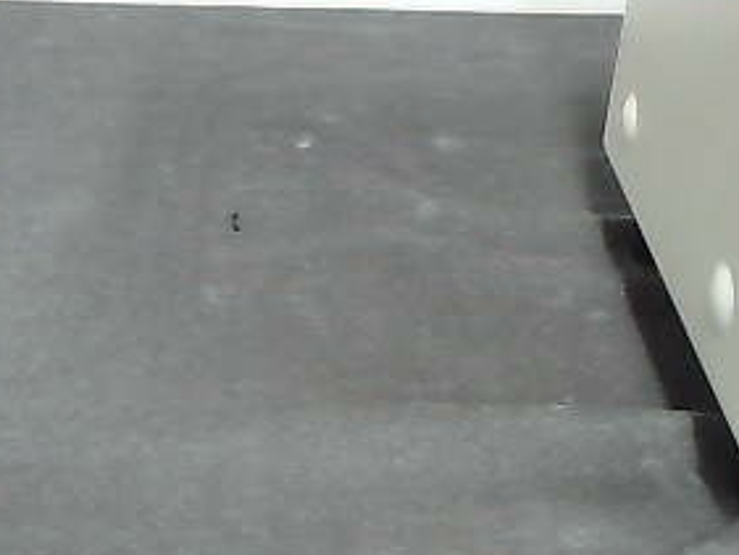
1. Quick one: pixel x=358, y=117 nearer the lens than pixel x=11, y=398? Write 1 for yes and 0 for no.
0
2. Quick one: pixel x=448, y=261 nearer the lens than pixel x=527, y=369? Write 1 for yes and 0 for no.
0
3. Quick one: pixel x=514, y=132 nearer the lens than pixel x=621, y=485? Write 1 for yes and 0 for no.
0
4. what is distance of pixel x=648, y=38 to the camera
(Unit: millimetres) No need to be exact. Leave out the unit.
406
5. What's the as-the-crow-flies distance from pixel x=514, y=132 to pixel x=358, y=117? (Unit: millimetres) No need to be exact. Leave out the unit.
73
